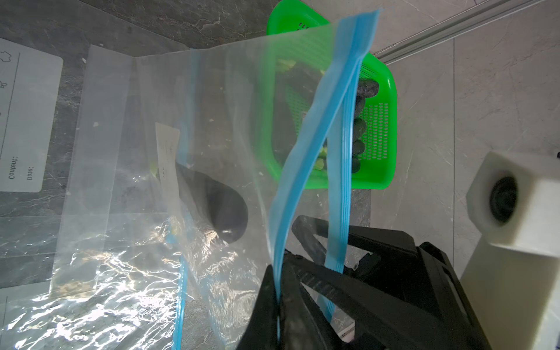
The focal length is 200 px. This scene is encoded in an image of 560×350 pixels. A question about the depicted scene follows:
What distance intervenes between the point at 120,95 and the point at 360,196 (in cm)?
56.4

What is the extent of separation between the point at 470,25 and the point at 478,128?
24.0 cm

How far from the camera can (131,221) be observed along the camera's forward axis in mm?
251

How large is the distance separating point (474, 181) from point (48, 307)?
38.6 cm

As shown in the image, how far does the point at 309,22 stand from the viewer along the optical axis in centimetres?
30.0

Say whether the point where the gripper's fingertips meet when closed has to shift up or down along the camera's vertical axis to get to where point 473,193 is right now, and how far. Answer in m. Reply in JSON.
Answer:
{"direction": "up", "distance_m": 0.039}

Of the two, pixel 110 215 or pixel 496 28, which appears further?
pixel 496 28

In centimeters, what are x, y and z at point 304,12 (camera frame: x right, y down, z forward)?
(3.8, -21.5, 29.0)

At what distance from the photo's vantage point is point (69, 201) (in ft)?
0.719

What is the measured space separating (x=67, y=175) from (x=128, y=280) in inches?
5.42

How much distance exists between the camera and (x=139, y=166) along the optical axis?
25.6cm

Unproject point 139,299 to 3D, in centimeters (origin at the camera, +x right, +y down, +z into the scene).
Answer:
(-18.3, 16.3, 25.6)

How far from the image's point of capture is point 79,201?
0.224 m

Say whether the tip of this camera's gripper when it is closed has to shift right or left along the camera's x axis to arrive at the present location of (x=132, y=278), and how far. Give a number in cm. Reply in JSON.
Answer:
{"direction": "left", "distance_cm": 18.9}

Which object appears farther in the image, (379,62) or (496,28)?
(496,28)

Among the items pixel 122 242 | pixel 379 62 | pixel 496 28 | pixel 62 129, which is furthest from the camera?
pixel 496 28

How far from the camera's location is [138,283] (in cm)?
25.5

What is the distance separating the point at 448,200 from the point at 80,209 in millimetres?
724

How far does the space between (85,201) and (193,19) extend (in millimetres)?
274

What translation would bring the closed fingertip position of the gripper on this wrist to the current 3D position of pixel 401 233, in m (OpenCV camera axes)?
(0.080, -0.010, 0.034)

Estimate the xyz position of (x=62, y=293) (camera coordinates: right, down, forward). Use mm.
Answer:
(-239, 131, 216)

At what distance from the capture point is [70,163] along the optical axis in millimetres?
220

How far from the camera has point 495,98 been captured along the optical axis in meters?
0.449

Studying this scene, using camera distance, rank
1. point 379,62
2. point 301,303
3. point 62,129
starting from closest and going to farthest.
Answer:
point 301,303
point 62,129
point 379,62

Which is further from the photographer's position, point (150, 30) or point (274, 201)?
point (150, 30)

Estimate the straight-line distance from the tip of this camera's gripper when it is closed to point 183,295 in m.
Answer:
0.267

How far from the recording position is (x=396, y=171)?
611 mm
